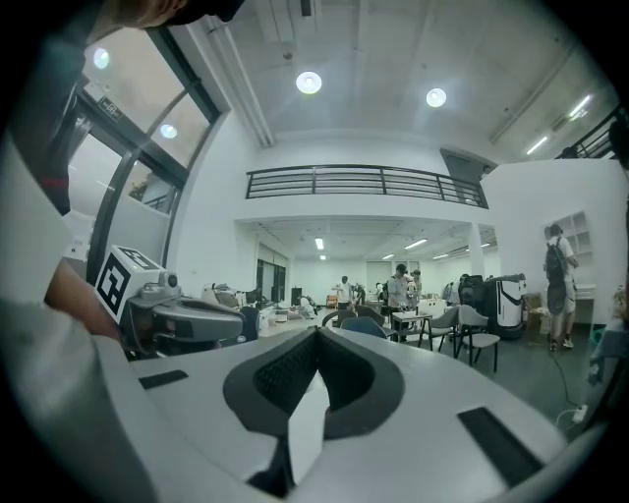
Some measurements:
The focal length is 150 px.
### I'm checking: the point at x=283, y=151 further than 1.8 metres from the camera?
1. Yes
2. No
1. Yes

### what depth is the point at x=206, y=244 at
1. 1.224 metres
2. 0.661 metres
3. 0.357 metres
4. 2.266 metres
4. 2.266 metres

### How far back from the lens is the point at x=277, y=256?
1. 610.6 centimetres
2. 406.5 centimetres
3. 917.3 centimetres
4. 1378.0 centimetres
1. 610.6 centimetres

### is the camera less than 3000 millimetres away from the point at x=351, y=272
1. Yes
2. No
2. No

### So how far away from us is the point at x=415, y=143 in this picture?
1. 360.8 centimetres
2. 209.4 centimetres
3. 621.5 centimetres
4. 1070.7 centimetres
1. 360.8 centimetres

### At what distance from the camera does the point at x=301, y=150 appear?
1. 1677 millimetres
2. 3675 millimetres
2. 3675 millimetres

